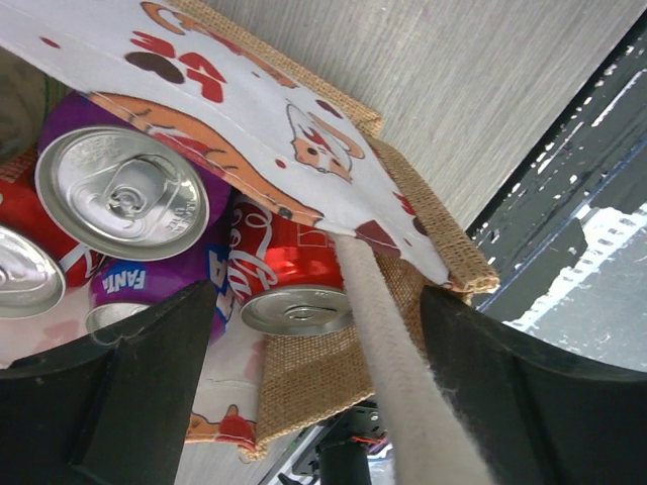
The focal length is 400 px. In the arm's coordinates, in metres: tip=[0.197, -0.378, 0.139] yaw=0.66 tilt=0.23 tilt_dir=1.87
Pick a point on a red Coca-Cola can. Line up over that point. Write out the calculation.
Red Coca-Cola can: at (284, 275)
Going straight down, the gripper lands at: (317, 285)
Gap right in the image ≈ -0.013 m
Gap up in the image ≈ 0.003 m
Image right, in the arm's axes = (cos(yaw), sin(yaw)) = (cos(0.66), sin(0.66)) = (0.790, 0.613)
Image up, in the arm's axes = (-sin(yaw), cos(yaw)) = (-0.613, 0.790)
Move = gap right × image right + gap up × image up = -0.013 × (0.790, 0.613) + 0.003 × (-0.613, 0.790) = (-0.012, -0.006) m
New position = tip + move = (0.197, -0.378) + (-0.012, -0.006) = (0.185, -0.384) m
Distance to move = √((-0.012)² + (-0.006)²) = 0.013 m
Lined up before moving (within 0.02 m)? 0.013 < 0.02, so yes
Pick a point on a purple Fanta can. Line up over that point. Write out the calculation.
Purple Fanta can: at (75, 113)
Going straight down, the gripper lands at: (317, 285)
Gap right in the image ≈ -0.075 m
Gap up in the image ≈ 0.062 m
Image right, in the arm's axes = (cos(yaw), sin(yaw)) = (cos(0.66), sin(0.66)) = (0.790, 0.613)
Image up, in the arm's axes = (-sin(yaw), cos(yaw)) = (-0.613, 0.790)
Move = gap right × image right + gap up × image up = -0.075 × (0.790, 0.613) + 0.062 × (-0.613, 0.790) = (-0.097, 0.003) m
New position = tip + move = (0.197, -0.378) + (-0.097, 0.003) = (0.100, -0.375) m
Distance to move = √((-0.097)² + 0.003²) = 0.097 m
Lined up before moving (within 0.02 m)? 0.097 ≥ 0.02, so no
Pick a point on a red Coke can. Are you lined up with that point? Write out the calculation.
Red Coke can: at (23, 214)
Going straight down, the gripper lands at: (317, 285)
Gap right in the image ≈ -0.106 m
Gap up in the image ≈ 0.025 m
Image right, in the arm's axes = (cos(yaw), sin(yaw)) = (cos(0.66), sin(0.66)) = (0.790, 0.613)
Image up, in the arm's axes = (-sin(yaw), cos(yaw)) = (-0.613, 0.790)
Move = gap right × image right + gap up × image up = -0.106 × (0.790, 0.613) + 0.025 × (-0.613, 0.790) = (-0.099, -0.045) m
New position = tip + move = (0.197, -0.378) + (-0.099, -0.045) = (0.098, -0.423) m
Distance to move = √((-0.099)² + (-0.045)²) = 0.109 m
Lined up (within 0.02 m)? 0.109 ≥ 0.02, so no
